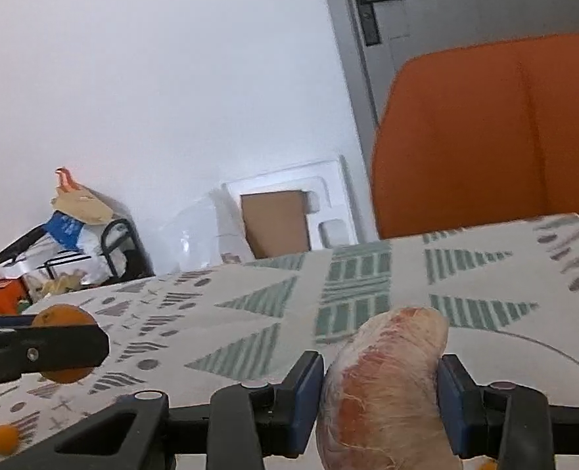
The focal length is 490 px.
Q1. Depth ordering question: the point at (101, 136) in front of the point at (300, 463) relative to the camera? Return JSON.
A1. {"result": false}

Q2. which is nearer, the point at (27, 295) or the point at (157, 119)
Return JSON.
A2. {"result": "point at (157, 119)"}

Q3. Tell me the distance from the camera to the point at (213, 430). In m, please. Return JSON.
A3. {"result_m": 0.08}

Q4. Measure the point at (550, 394) to the point at (213, 430), straight line. In m, please. Return JSON.
A4. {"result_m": 0.17}

Q5. Give the 3D distance separating the point at (157, 119) and the point at (101, 136). In m, please. Return JSON.
A5. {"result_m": 0.28}

